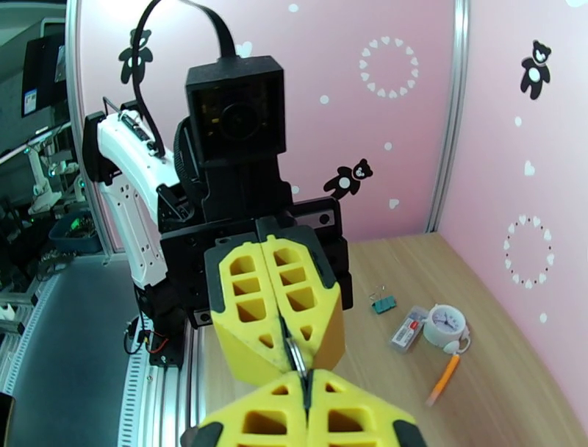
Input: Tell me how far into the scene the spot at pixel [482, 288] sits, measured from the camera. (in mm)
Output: It's roughly 706mm from the lens.
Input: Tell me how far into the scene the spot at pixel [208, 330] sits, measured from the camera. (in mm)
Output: It's roughly 590mm from the lens.
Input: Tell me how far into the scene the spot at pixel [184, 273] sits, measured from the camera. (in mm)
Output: It's roughly 151mm from the lens.
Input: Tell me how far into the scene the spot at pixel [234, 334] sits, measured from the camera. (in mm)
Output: It's roughly 100mm from the lens.
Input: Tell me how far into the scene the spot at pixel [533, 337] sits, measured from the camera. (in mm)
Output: It's roughly 530mm from the lens.
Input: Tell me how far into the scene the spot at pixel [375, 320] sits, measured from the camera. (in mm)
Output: It's roughly 626mm from the lens.
